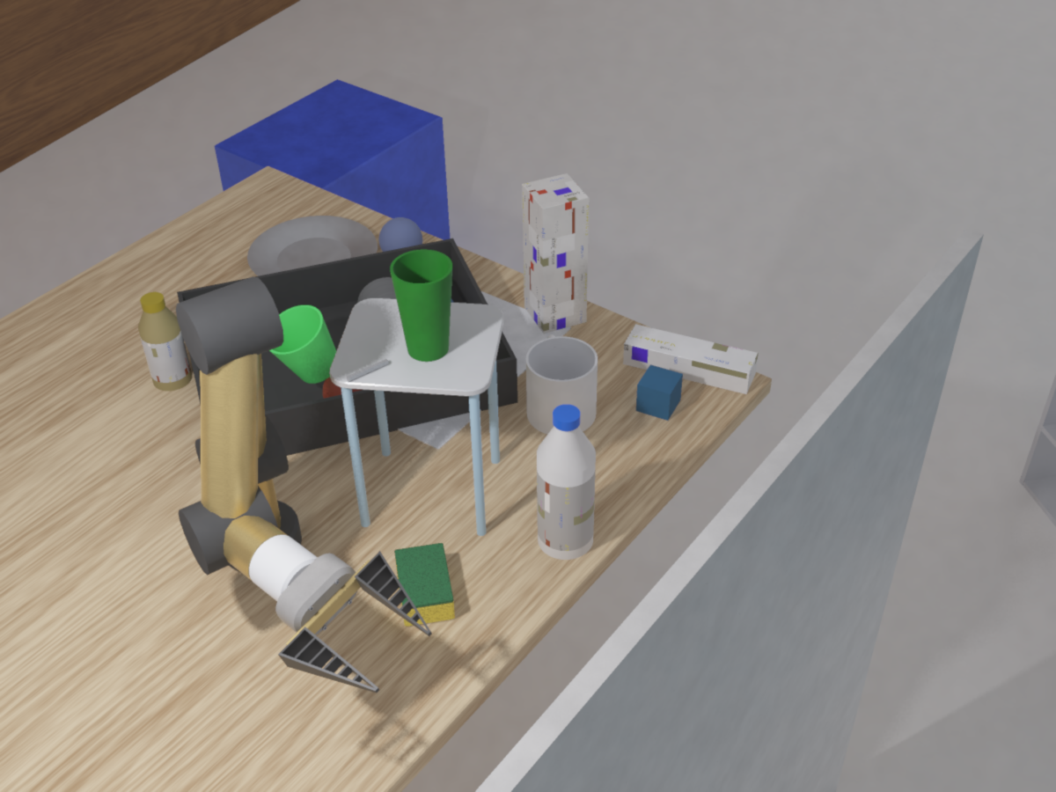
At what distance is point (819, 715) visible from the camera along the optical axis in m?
1.722

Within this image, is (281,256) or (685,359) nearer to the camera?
(685,359)

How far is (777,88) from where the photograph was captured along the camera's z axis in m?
4.092

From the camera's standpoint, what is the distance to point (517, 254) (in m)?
3.377

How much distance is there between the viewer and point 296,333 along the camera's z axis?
1621 millimetres

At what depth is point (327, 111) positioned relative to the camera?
10.019 ft

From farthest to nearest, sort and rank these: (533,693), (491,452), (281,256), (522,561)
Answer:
(533,693) → (281,256) → (491,452) → (522,561)

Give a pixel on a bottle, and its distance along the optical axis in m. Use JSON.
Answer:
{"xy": [163, 344], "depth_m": 1.637}

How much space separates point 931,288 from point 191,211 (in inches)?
48.24

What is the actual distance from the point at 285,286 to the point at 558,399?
1.534 ft

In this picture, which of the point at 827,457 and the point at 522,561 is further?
the point at 522,561

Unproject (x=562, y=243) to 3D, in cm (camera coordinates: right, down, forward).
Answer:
(4.7, -20.6, 168.2)

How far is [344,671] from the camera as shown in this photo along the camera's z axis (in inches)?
44.17

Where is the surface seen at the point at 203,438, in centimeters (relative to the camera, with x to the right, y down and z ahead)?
(-31.7, 4.2, 121.7)

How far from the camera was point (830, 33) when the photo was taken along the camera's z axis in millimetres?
4401

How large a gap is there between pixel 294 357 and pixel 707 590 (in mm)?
699

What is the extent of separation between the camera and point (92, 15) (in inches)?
151.90

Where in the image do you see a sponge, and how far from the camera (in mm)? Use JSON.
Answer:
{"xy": [426, 582], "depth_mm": 1378}

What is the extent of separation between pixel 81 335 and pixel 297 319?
0.383 metres
